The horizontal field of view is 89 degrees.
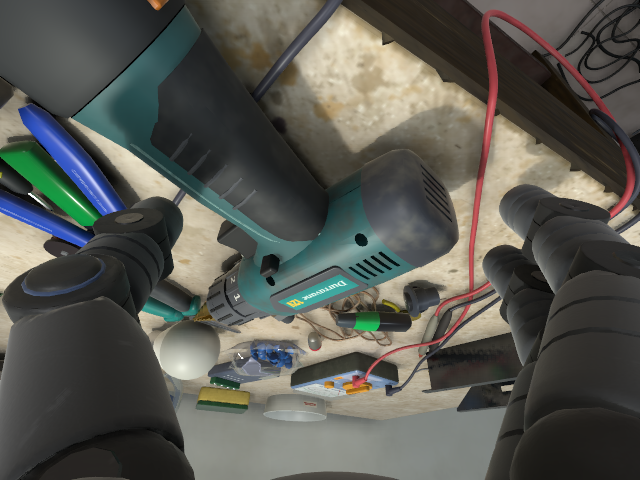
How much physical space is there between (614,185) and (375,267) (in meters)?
0.162

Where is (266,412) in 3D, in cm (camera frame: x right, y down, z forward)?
(-10.7, 34.5, 64.6)

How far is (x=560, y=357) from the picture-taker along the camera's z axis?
0.057 m

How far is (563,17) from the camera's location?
25.75 inches

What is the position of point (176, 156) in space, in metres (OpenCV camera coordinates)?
(-0.051, -0.030, 0.115)

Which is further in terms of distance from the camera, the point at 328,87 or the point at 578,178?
the point at 578,178

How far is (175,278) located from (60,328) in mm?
225

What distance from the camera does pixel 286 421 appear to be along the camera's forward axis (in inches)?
30.08

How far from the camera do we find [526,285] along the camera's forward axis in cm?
12.5

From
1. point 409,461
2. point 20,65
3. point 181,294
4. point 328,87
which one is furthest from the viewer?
point 409,461

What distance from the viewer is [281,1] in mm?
116

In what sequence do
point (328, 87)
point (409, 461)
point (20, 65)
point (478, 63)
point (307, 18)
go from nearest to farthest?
1. point (20, 65)
2. point (307, 18)
3. point (328, 87)
4. point (478, 63)
5. point (409, 461)

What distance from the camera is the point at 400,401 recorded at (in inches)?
25.98

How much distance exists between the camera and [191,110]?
0.103 m

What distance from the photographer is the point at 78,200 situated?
191mm

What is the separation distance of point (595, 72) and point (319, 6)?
3.056 ft

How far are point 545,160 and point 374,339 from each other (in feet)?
0.871

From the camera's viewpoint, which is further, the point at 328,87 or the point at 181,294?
the point at 181,294

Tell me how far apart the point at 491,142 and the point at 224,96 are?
12.7cm

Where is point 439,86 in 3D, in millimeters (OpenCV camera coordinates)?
(51, -66, 138)

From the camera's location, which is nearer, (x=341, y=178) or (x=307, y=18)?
(x=307, y=18)

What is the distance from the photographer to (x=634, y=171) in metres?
0.183

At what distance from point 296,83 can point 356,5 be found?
0.036 meters
